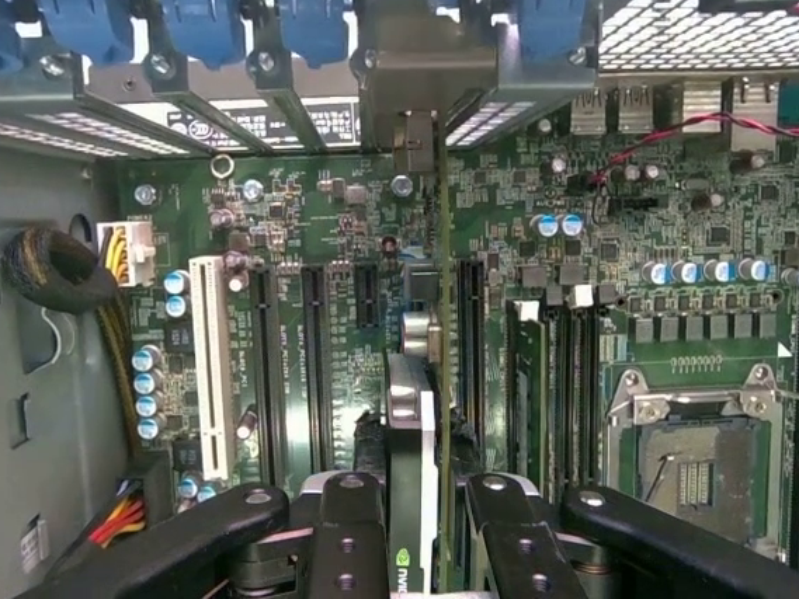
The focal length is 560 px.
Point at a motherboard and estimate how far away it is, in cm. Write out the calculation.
Position in the image: (621, 328)
Endpoints: (158, 270), (796, 349)
Size in the image = √((796 − 158)² + (349 − 270)²) = 643 px
Physical size ≈ 26.5 cm
Depth = focal length × physical size / size in the image = 560 × 26.5 / 643 = 23.1 cm
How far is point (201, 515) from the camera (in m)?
0.092
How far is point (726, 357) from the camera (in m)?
0.229
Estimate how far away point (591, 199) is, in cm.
22.1
